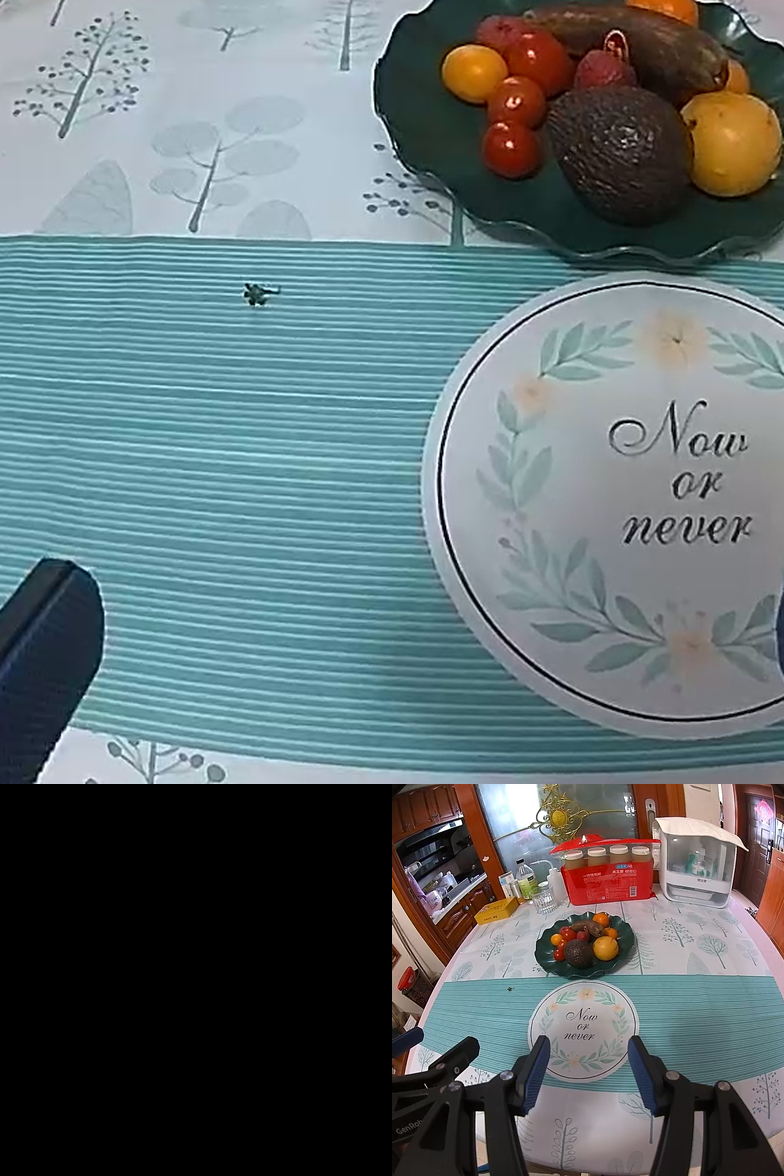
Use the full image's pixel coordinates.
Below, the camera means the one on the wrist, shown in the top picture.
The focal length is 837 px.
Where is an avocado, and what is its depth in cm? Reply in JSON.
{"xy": [620, 151], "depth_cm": 35.0}
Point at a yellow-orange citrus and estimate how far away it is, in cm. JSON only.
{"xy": [731, 143], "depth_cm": 36.6}
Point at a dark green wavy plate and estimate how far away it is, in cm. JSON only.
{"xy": [424, 125], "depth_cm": 41.2}
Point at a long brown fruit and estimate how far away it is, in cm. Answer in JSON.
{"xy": [627, 44], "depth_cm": 41.7}
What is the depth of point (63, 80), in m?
0.468
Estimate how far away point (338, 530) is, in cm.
30.7
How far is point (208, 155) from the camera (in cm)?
42.4
